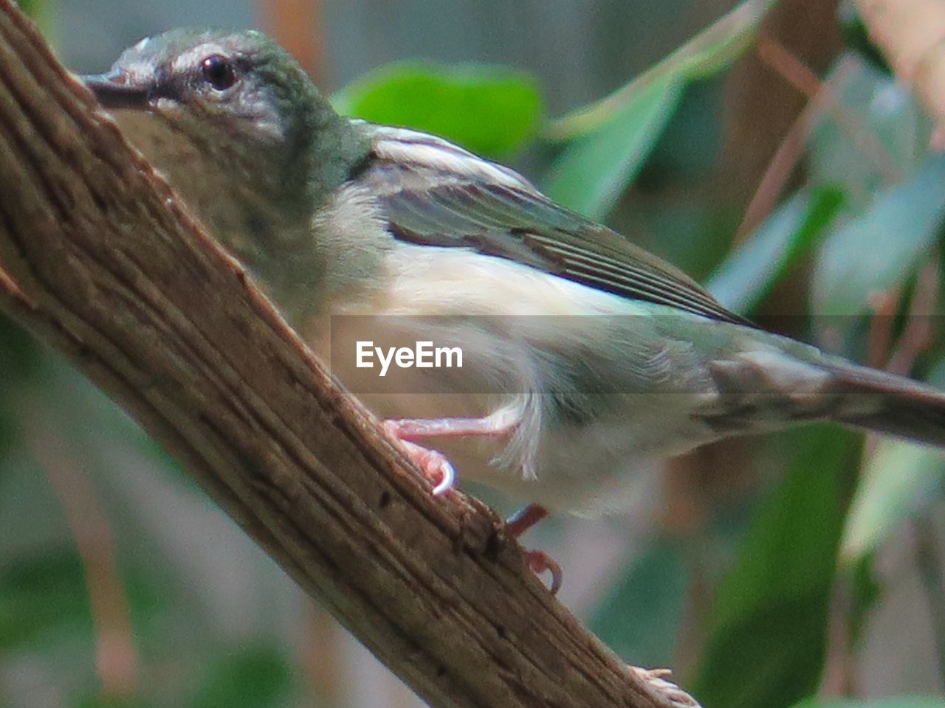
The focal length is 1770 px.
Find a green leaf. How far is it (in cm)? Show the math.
Location: (451, 102)
Edges: (337, 93), (542, 113)
Apparent size = √((542 − 337)² + (113 − 93)²) = 206 px
Physical size ≈ 3.8 cm
Depth = focal length × physical size ÷ apparent size = 1770 × 3.8 ÷ 206 = 32.7 cm
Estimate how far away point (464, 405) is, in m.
0.25
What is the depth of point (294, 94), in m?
0.27
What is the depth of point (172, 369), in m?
0.20
